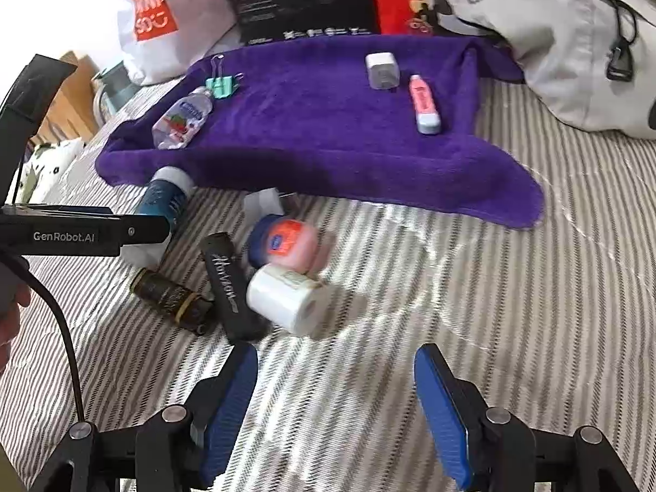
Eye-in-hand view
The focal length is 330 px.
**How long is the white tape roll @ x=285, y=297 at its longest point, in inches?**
Best guess, 1.6 inches.

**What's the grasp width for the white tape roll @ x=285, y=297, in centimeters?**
My estimate is 2.7 centimeters.

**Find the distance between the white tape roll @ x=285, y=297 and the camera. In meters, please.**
0.154 meters, roughly.

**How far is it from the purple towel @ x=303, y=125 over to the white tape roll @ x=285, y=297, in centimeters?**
I'd say 17.5 centimeters.

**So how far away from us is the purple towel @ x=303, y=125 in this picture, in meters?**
Maybe 0.268 meters.

